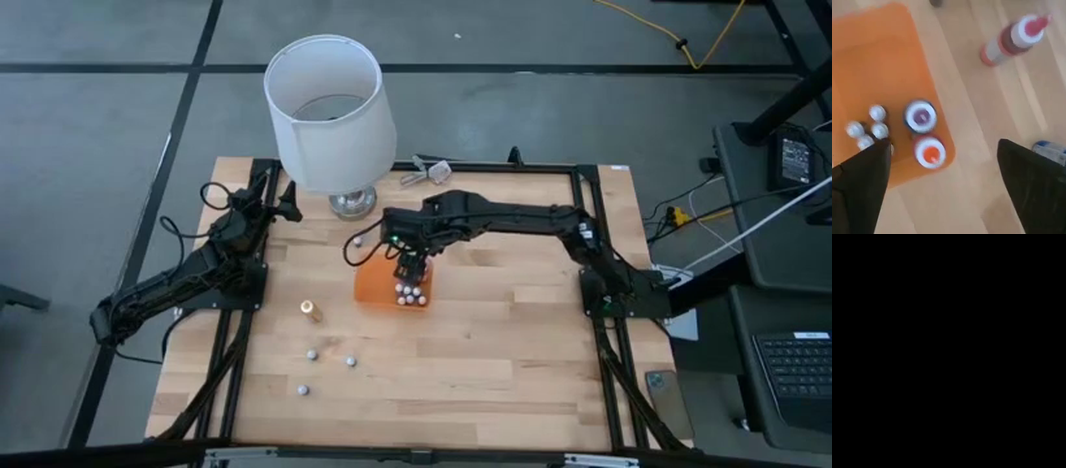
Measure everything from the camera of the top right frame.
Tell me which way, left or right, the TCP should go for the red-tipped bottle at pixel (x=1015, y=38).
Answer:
right
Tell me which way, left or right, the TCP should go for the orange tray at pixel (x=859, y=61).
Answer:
left
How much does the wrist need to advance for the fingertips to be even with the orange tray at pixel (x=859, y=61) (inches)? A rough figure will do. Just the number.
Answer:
8
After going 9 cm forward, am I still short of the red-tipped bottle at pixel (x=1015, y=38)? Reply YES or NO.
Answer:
YES
